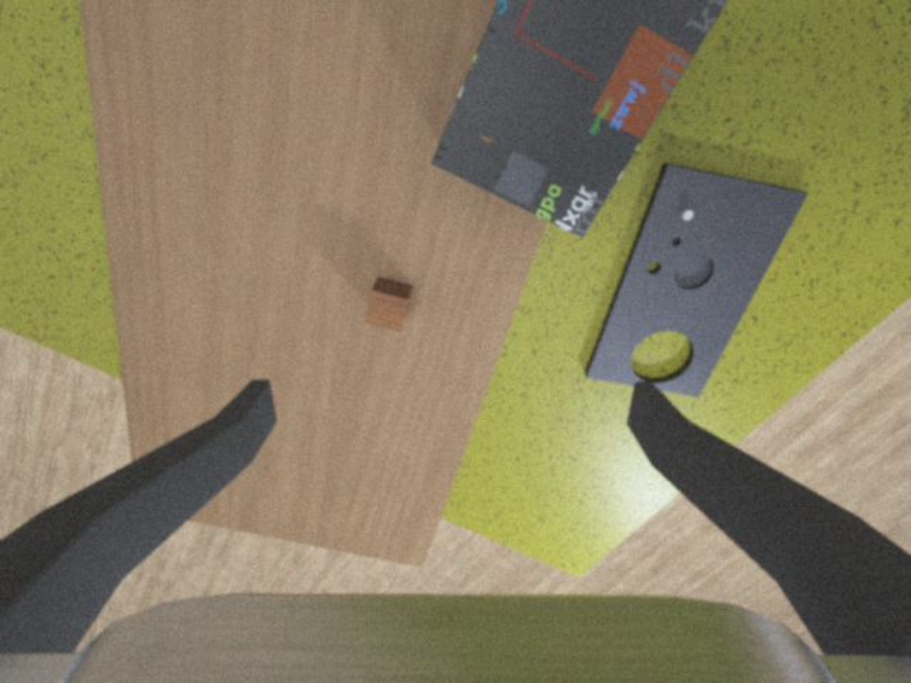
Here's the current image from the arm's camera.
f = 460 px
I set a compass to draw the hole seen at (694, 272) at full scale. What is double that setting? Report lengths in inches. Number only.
1

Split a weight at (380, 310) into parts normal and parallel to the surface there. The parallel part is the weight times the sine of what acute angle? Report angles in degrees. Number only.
0

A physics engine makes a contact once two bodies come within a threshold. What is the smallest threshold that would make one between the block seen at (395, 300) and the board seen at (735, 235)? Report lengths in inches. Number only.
6

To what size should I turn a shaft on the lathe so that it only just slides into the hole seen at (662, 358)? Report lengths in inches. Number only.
2

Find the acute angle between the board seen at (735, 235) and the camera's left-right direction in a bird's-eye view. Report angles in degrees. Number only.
80

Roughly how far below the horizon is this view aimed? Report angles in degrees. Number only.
61

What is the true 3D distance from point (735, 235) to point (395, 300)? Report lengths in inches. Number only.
10

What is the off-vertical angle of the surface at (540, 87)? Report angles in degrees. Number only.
90

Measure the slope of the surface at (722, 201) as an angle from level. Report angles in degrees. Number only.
0

